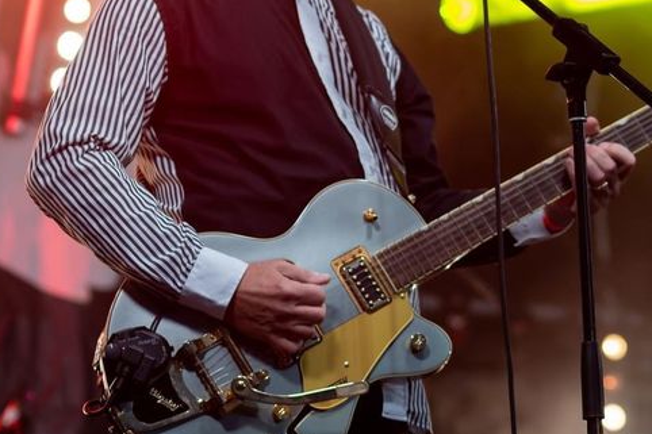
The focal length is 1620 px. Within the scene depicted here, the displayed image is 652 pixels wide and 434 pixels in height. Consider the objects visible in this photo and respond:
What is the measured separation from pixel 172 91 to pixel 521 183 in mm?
708

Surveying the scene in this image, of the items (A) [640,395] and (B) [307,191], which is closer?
(B) [307,191]

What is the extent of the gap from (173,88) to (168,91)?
0.01 metres

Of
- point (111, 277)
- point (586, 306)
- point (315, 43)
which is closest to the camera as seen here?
point (586, 306)

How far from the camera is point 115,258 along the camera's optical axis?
112 inches

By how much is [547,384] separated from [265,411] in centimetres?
572

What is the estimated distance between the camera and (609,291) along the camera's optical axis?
856 cm

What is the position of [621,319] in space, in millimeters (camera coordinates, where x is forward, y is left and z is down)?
(8429, -1546, 539)

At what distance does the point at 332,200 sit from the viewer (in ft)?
9.80

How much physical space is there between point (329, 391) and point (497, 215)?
497 mm

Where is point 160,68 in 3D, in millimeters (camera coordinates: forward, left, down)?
(3011, 305, -275)

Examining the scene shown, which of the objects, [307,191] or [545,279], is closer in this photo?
[307,191]

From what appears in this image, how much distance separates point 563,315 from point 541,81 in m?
1.24

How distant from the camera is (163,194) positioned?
3016 millimetres

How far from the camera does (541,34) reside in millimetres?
8304

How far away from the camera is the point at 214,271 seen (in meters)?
2.80

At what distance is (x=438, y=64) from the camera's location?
8.16m

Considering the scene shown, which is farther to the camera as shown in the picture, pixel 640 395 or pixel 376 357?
pixel 640 395

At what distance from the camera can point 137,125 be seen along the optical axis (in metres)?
2.97

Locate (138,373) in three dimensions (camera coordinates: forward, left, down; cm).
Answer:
(275, 31, 26)

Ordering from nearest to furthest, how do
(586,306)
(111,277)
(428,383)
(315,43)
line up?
(586,306)
(315,43)
(111,277)
(428,383)

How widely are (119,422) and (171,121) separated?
585 mm

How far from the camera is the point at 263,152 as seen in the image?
9.83 ft
